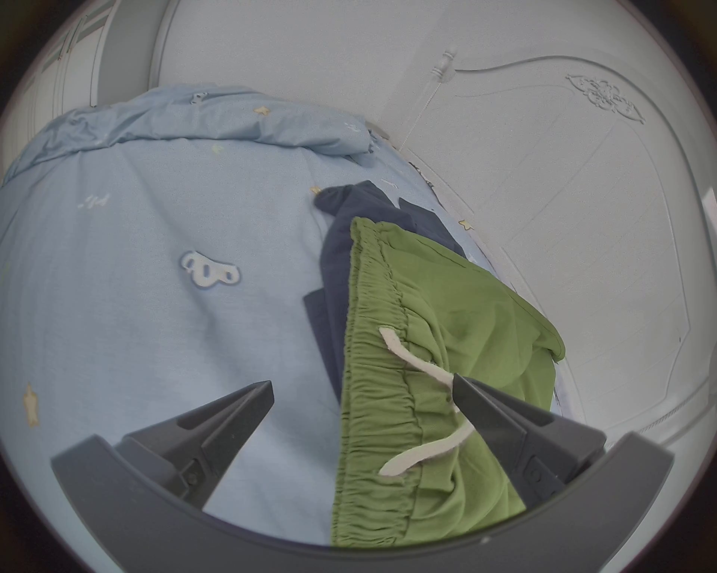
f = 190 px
Pixel 459,147 from pixel 254,304, distance, in meters? Round it.
0.72 metres
How far does the camera sit from pixel 421,383, in meters? Round it.
0.09 metres
What's the length of the vector from pixel 298,337 to pixel 370,456, in meters? Round it.
0.10 metres
Looking at this photo, is pixel 423,145 or pixel 254,304 farther from where the picture was taken?
pixel 423,145
What's the distance to pixel 298,337 from the camera position, in meters? Round it.
0.14 metres
distance from camera to pixel 459,147, in meters? Round it.
0.50 metres
Give me the depth of pixel 370,456. Report lengths in meters. Round it.
0.07 metres
